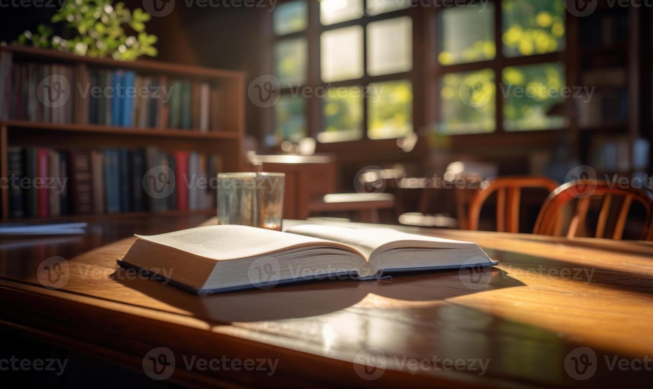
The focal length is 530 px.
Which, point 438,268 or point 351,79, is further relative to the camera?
point 351,79

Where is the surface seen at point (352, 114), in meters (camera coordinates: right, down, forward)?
(0.32, -0.97, 6.42)

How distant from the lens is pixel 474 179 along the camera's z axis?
3.07 m

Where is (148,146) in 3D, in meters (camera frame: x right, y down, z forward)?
(-0.93, -0.25, 2.78)

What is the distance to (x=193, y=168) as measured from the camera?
2631 mm

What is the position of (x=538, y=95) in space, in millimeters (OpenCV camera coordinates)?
(2057, -962, 5125)

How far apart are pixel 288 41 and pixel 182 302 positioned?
6802 millimetres

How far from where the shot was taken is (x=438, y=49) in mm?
5785

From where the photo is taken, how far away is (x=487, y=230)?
3904mm

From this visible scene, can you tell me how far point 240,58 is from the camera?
7180mm

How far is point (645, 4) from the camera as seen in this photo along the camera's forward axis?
176 inches

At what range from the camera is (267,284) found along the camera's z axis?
58 cm

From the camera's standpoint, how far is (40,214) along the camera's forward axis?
222 centimetres

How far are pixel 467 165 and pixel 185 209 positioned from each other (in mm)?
2820

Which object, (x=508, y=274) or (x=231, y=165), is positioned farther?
(x=231, y=165)

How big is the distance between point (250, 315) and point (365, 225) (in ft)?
3.00

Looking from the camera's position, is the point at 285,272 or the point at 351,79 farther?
the point at 351,79

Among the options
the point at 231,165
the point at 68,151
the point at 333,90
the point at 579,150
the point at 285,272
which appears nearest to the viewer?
the point at 285,272

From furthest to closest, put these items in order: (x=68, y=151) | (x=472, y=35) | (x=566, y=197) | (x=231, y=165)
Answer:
(x=472, y=35) > (x=231, y=165) > (x=68, y=151) > (x=566, y=197)

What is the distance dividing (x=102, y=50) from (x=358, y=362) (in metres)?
2.51

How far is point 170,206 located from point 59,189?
0.50 meters

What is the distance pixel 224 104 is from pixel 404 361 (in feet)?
8.66

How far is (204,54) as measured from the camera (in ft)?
23.7
